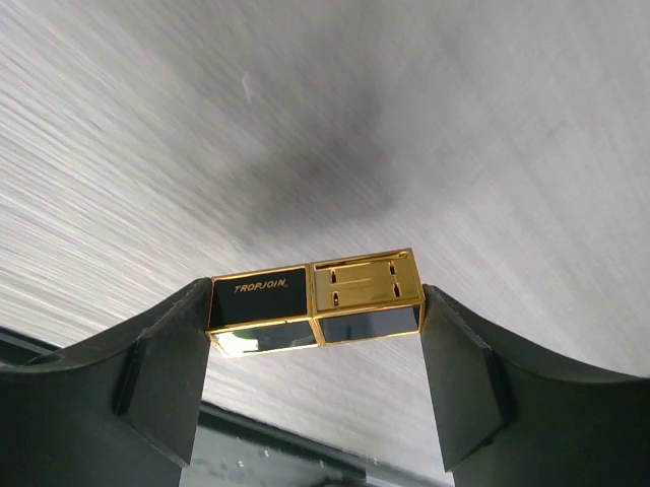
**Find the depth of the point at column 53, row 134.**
13.3 cm.

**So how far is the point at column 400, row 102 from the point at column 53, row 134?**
11.9 cm.

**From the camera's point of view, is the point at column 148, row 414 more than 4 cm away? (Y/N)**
Y.

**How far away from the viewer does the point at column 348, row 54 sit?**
12.6 cm.

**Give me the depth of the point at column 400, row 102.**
13.9 cm.

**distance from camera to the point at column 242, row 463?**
33.3 cm.

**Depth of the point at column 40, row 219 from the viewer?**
15.4 cm.

